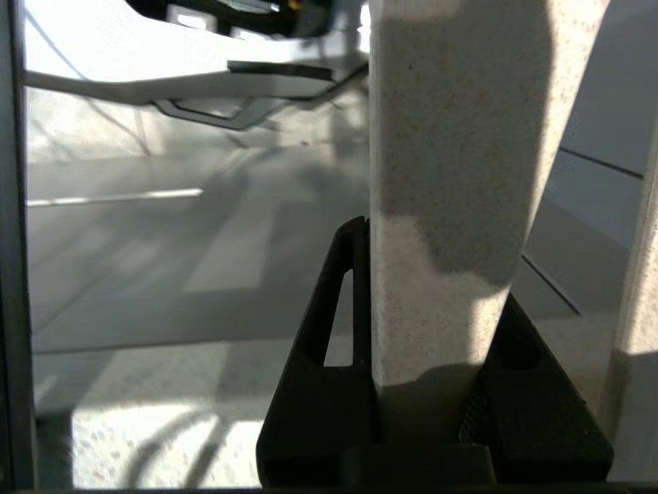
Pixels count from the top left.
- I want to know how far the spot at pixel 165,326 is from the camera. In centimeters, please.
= 26.4
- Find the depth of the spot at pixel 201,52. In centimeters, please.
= 64.5
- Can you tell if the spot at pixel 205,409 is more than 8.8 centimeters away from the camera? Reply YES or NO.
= YES
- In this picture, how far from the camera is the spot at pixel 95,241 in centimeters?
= 41.4
